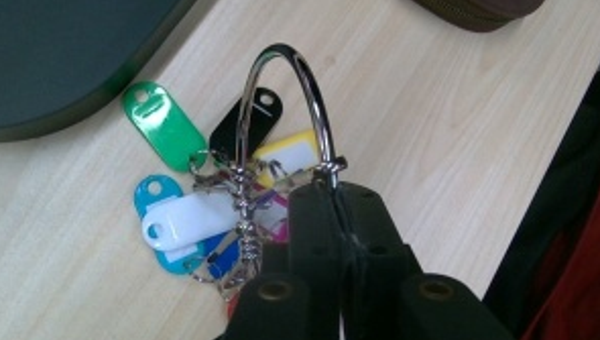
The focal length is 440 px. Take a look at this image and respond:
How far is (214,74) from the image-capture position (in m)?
0.218

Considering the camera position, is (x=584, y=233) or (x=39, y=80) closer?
(x=39, y=80)

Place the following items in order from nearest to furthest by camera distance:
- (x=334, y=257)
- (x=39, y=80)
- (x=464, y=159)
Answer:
(x=334, y=257) < (x=39, y=80) < (x=464, y=159)

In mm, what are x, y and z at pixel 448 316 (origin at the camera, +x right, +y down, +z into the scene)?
(22, 22, 65)

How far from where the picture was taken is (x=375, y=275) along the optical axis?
7.9 centimetres

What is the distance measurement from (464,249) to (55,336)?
0.698ft

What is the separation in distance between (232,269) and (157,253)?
0.035m

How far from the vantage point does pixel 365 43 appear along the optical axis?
0.247 meters

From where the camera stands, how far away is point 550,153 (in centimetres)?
27.9

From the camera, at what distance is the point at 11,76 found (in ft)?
0.622

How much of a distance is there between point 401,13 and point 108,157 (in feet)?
0.581

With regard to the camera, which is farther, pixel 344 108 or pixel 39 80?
pixel 344 108

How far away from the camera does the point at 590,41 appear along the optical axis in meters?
0.300

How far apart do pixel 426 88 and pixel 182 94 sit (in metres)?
0.136

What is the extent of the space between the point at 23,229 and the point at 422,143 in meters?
0.203

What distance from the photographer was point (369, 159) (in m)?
0.240

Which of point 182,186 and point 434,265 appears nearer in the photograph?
point 182,186

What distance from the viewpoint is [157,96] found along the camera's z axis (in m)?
0.207

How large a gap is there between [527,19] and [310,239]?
26.8 cm

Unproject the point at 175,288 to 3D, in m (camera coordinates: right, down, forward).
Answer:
(-0.058, 0.055, 0.201)

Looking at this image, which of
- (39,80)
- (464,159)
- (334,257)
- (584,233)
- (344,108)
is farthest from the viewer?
(584,233)

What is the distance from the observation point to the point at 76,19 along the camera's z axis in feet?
0.658

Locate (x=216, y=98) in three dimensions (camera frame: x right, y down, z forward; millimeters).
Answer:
(-41, -35, 217)
